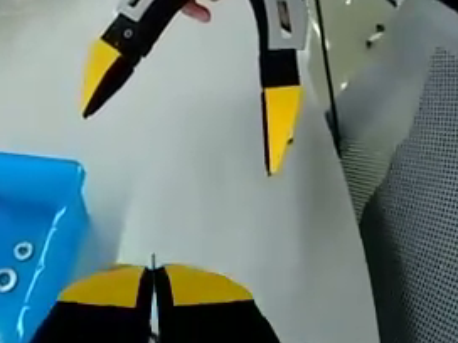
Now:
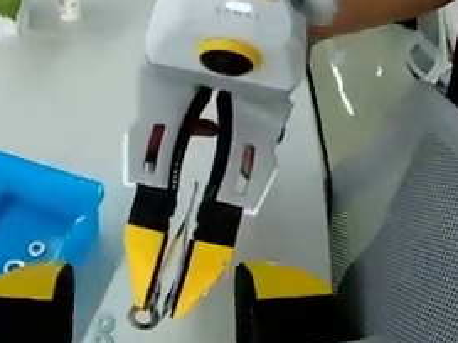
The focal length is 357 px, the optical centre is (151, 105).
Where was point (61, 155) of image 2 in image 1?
[33, 138]
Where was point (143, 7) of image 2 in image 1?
out of view
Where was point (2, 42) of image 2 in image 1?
out of view
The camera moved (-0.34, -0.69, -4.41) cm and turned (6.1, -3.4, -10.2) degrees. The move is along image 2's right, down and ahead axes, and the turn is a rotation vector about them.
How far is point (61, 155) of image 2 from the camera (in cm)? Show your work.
Same point in image 1: (33, 138)
Lens distortion: too large to triangulate
Estimated depth ≈ 38.9 cm
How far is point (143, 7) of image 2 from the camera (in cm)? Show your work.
Same point in image 1: out of view, so can't triangulate
Estimated depth ≈ 90.1 cm
